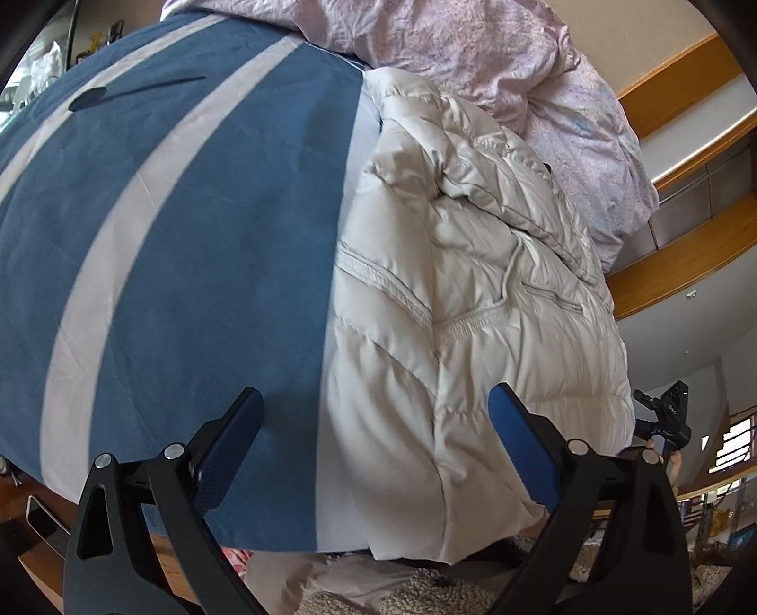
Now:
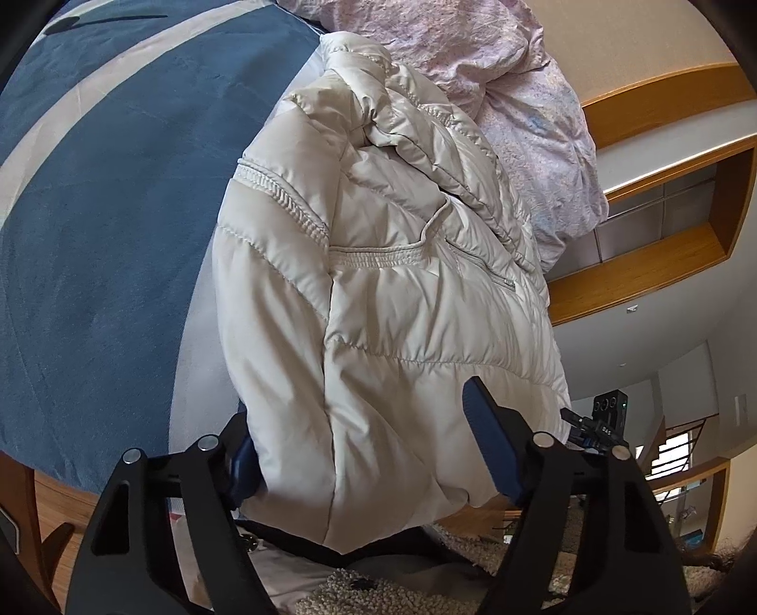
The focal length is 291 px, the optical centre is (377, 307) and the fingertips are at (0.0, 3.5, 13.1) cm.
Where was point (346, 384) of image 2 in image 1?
[451, 444]
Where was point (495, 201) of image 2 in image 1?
[558, 227]
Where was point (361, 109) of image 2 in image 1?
[432, 163]
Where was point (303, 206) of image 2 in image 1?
[409, 297]
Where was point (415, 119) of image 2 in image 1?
[481, 165]
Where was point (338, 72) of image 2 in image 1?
[400, 123]
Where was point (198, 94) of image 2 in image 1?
[272, 170]
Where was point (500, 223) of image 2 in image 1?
[564, 246]
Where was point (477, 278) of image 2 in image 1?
[550, 317]
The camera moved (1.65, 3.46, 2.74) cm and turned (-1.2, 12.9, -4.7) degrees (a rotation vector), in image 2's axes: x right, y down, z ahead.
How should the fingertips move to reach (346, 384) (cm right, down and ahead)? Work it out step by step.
Same point in image 1: (451, 444)
Lens distortion: too large to triangulate
Depth ≈ 10.1 cm
Right of the camera = (x - centre x) * depth / focal length = (346 - 377) * 10.1 / 291 = -1.1 cm
Down from the camera = (y - centre y) * depth / focal length = (384 - 307) * 10.1 / 291 = 2.7 cm
Offset = (right, down, depth) - fingertips = (-1.1, 2.7, 10.1) - (0.0, 3.5, 13.1) = (-1.1, -0.8, -3.0) cm
Would closing now pinch that exact spot? maybe
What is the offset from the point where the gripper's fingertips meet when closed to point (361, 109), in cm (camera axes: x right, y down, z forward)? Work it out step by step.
Same point in image 1: (432, 163)
Lens distortion: too large to triangulate
Depth ≈ 17.1 cm
Right of the camera ≈ -1.1 cm
Down from the camera ≈ -14.0 cm
Offset = (right, down, depth) - fingertips = (-1.1, -14.0, 17.1) - (0.0, 3.5, 13.1) = (-1.1, -17.5, 4.0) cm
Would closing now pinch that exact spot? no
